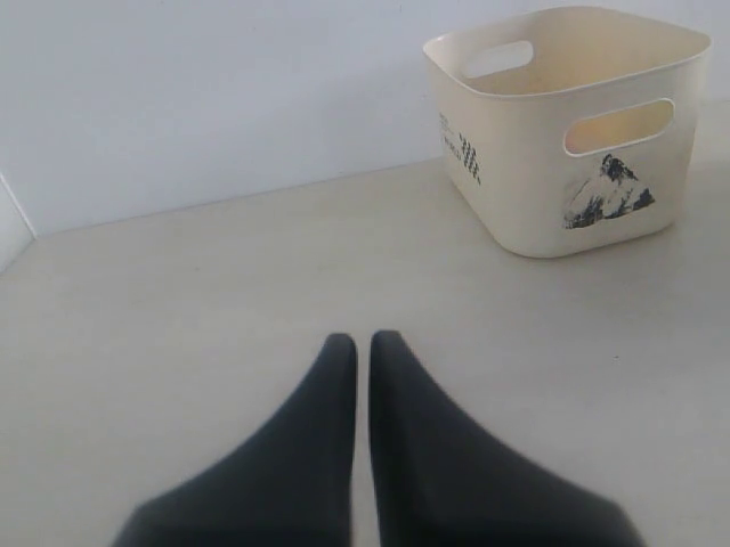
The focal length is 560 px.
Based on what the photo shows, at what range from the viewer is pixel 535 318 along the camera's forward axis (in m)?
0.413

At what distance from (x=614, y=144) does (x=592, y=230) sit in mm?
69

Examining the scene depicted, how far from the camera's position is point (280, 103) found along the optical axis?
0.656 metres

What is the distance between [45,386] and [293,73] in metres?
0.399

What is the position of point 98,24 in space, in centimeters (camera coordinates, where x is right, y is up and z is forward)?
(-28.0, 23.7, 60.2)

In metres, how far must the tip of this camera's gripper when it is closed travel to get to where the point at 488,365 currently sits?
0.282

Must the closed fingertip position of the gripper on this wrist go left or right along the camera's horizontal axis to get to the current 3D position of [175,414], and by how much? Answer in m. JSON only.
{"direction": "left", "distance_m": 0.137}

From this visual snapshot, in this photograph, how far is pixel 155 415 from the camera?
0.411 m

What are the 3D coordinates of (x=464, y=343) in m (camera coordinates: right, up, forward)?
(0.074, -0.069, 0.406)

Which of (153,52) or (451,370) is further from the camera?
(153,52)

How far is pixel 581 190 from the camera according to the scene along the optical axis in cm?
42.6

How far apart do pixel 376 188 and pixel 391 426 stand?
0.586 m

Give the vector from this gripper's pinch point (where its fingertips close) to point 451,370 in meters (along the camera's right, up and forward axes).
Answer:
(0.059, -0.052, 0.266)

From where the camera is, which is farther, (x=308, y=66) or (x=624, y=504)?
(x=308, y=66)

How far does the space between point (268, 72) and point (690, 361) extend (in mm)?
497

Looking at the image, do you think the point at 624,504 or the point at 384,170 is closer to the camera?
the point at 624,504

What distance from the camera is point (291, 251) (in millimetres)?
574

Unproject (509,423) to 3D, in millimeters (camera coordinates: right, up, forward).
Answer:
(89, -106, 342)

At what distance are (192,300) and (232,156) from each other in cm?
22.6

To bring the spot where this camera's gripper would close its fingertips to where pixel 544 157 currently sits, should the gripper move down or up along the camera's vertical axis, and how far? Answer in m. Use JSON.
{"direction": "up", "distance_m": 0.097}

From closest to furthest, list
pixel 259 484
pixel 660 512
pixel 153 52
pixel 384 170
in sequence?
pixel 259 484, pixel 660 512, pixel 153 52, pixel 384 170

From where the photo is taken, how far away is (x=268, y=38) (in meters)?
0.613

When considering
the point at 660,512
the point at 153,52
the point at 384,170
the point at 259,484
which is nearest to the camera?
the point at 259,484

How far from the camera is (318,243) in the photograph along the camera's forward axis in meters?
0.577

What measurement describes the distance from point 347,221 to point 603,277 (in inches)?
10.56

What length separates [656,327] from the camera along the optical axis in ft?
1.254

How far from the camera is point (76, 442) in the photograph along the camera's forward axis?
0.405 metres
